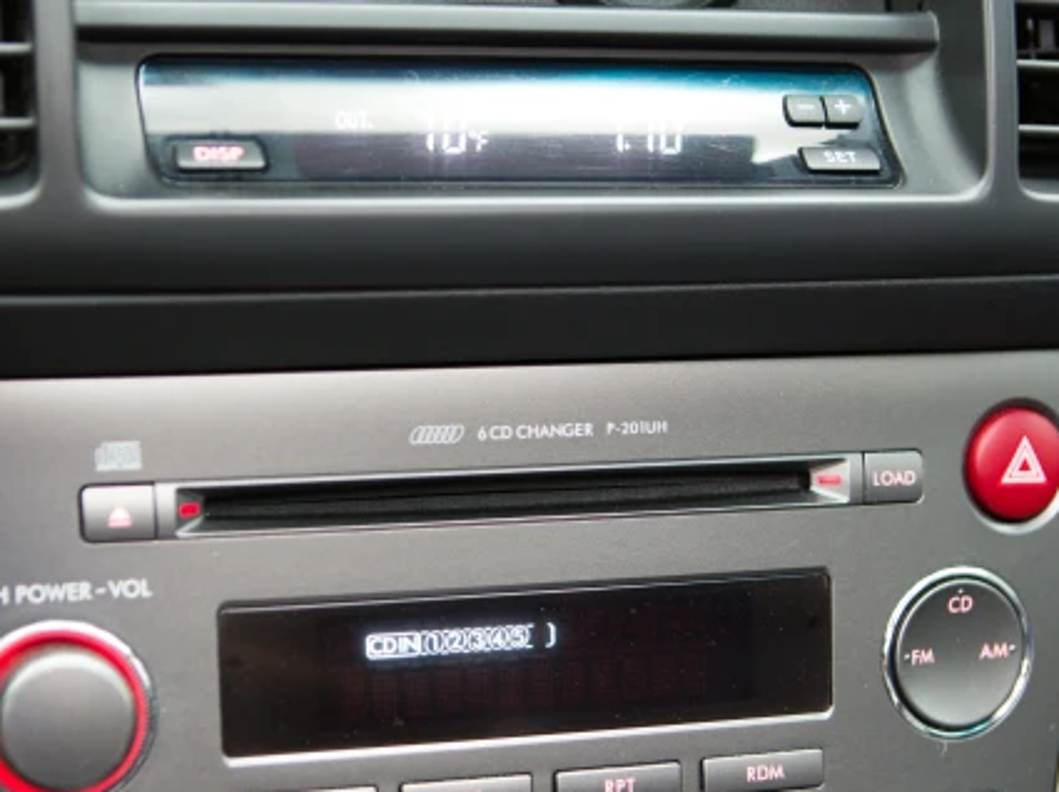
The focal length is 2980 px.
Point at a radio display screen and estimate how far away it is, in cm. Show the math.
Pixel: (522, 663)
Opposite edges: (223, 688), (831, 638)
Size in pixels = sqrt((831 - 223)**2 + (688 - 638)**2) = 610 px
Physical size ~ 11.3 cm
Depth = focal length * physical size / size in pixels = 2980 * 11.3 / 610 = 55.2 cm
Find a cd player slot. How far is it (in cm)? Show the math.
Pixel: (512, 496)
Opposite edges: (173, 511), (855, 481)
Size in pixels = sqrt((855 - 173)**2 + (511 - 481)**2) = 683 px
Physical size ~ 12.7 cm
Depth = focal length * physical size / size in pixels = 2980 * 12.7 / 683 = 55.4 cm
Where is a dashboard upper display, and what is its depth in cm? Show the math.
Pixel: (507, 120)
Opposite edges: (148, 120), (880, 135)
Size in pixels = sqrt((880 - 148)**2 + (135 - 120)**2) = 732 px
Physical size ~ 13.0 cm
Depth = focal length * physical size / size in pixels = 2980 * 13.0 / 732 = 52.9 cm
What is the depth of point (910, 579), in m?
0.57
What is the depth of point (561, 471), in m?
0.55
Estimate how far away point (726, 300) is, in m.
0.54
